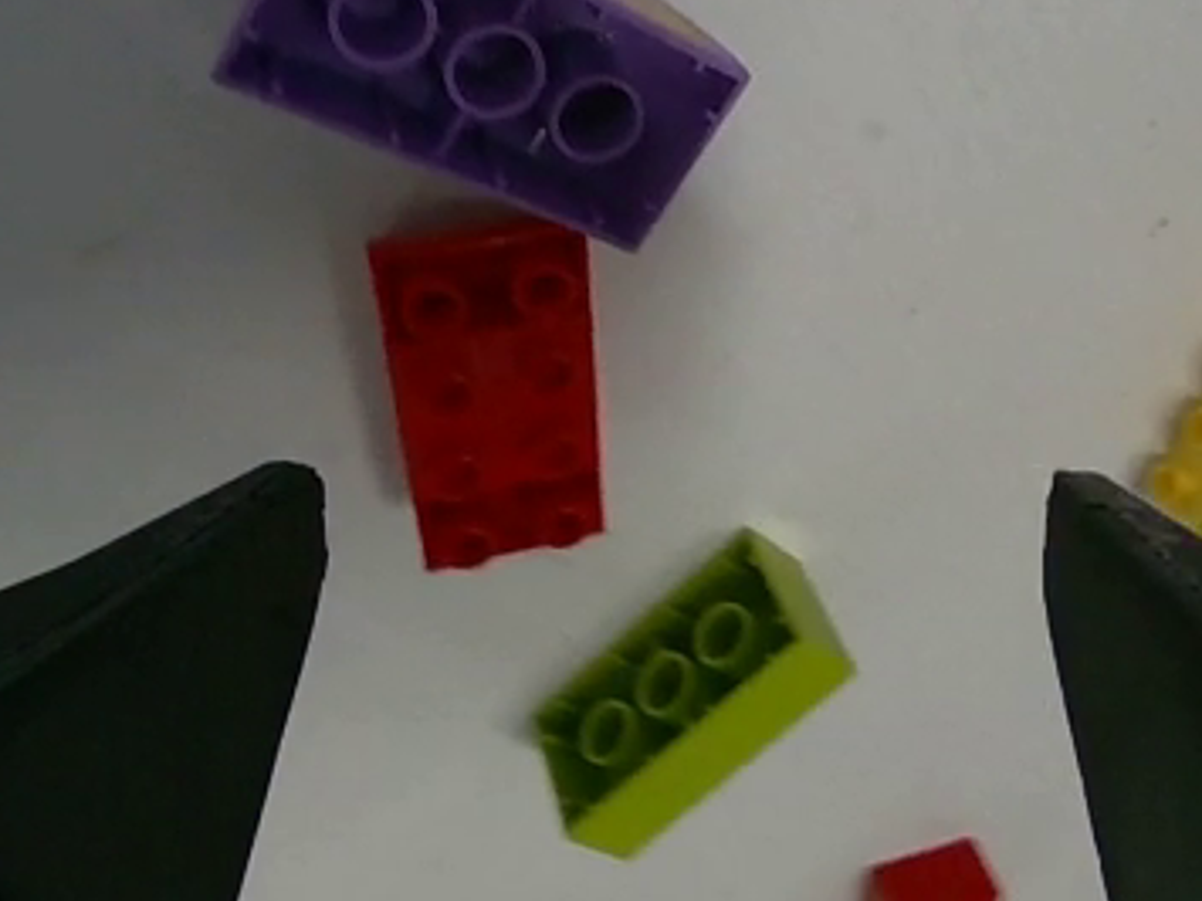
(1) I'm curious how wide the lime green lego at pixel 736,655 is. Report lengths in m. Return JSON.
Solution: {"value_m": 0.036}
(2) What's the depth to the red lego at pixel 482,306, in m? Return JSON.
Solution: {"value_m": 0.198}
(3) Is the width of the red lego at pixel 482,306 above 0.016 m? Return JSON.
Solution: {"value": true}
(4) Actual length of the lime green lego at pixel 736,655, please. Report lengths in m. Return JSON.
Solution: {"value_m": 0.066}
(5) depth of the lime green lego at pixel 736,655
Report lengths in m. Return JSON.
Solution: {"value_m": 0.258}
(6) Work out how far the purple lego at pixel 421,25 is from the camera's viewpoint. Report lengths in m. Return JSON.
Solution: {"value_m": 0.169}
